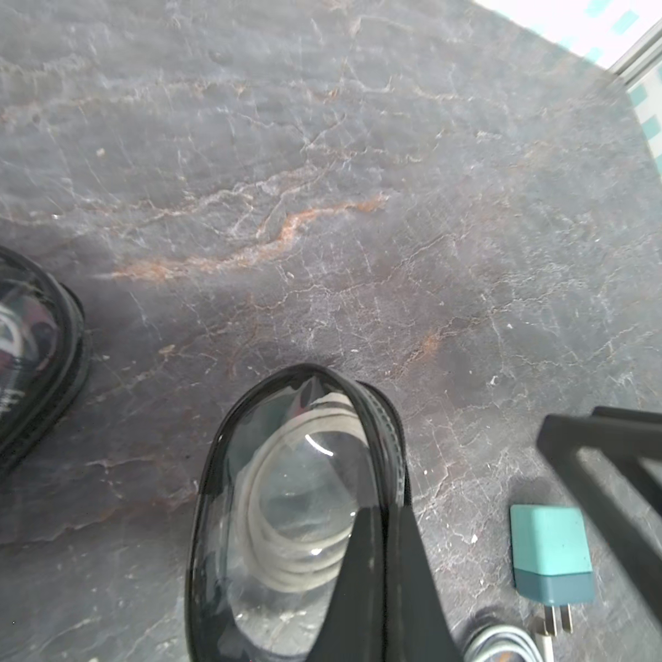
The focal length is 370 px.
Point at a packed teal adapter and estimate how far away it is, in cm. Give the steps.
Location: (550, 548)
Endpoints: (512, 556), (589, 552)
Span in the image = √((589 - 512)² + (556 - 552)²) = 77 px
Physical span ≈ 4.5 cm
Depth = focal length · physical span / span in the image = 370 · 4.5 / 77 = 21.6 cm
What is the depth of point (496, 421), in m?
0.25
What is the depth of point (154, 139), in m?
0.21
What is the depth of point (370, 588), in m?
0.07
